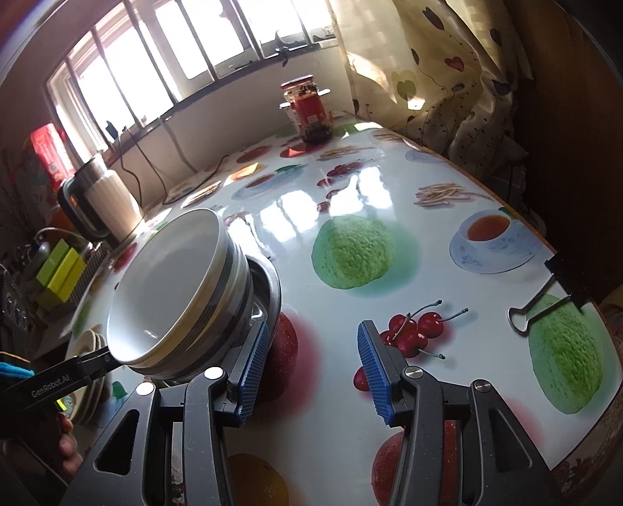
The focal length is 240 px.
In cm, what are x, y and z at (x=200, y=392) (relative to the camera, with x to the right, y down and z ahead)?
(-3.6, 4.2, 6.4)

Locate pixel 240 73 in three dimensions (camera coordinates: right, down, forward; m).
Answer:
(-0.193, -0.522, 0.477)

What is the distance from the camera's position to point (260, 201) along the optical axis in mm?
323

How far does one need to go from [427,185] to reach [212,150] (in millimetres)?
622

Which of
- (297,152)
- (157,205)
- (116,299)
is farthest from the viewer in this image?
(157,205)

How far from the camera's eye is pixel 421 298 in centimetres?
15.2

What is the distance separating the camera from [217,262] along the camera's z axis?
0.346ft

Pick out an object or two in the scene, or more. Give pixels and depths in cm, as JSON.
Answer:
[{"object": "metal dish", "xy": [269, 288], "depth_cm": 15.2}]

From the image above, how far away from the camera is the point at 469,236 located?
6.63 inches

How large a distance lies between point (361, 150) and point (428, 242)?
0.218 m

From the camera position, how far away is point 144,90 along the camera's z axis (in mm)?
442

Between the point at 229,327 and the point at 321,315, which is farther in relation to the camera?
the point at 321,315

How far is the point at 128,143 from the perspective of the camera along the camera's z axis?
0.516 meters

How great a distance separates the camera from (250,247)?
0.843 ft

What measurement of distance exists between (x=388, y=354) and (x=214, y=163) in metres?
0.679

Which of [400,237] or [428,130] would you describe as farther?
[428,130]

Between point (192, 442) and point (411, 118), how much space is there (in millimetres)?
616

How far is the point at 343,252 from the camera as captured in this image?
0.206 m
